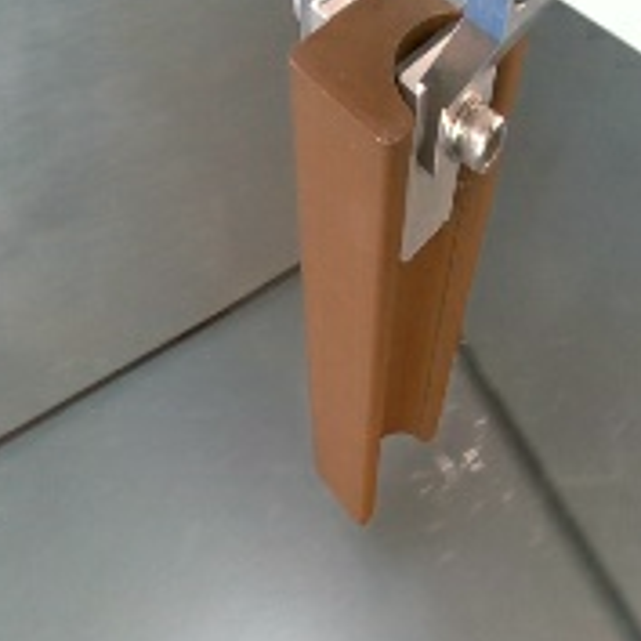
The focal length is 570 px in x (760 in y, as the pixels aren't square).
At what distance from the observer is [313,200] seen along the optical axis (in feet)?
0.48

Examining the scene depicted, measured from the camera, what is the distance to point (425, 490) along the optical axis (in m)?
0.30

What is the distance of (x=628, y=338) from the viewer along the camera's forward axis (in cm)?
26.9

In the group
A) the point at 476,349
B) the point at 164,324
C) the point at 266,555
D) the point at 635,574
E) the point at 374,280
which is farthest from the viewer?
the point at 164,324

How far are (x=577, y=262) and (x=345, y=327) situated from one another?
0.586 ft

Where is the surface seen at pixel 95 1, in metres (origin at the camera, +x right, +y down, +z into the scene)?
(-0.123, -0.131, 0.311)

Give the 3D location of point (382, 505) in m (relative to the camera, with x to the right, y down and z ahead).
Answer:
(0.033, 0.074, 0.304)

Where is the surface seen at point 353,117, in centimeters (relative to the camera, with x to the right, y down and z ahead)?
(0.7, -3.3, 12.3)

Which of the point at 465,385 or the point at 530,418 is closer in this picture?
the point at 530,418

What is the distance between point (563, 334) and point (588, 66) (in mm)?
108

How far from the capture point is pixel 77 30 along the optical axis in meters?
0.31

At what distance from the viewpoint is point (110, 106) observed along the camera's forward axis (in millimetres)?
321

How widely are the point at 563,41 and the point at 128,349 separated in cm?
28.2

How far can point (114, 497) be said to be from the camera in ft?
1.05

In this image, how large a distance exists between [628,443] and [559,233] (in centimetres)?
8.7

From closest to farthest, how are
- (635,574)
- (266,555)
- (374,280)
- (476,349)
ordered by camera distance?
(374,280) → (635,574) → (266,555) → (476,349)

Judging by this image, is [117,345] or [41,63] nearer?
[41,63]

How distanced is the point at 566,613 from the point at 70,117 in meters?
0.33

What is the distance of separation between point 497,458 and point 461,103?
0.717ft

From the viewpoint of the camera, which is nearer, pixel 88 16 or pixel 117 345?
pixel 88 16

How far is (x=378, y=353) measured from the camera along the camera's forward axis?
16.1 centimetres

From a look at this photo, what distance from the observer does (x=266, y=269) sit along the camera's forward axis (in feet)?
1.18

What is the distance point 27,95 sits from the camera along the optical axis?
0.31 m
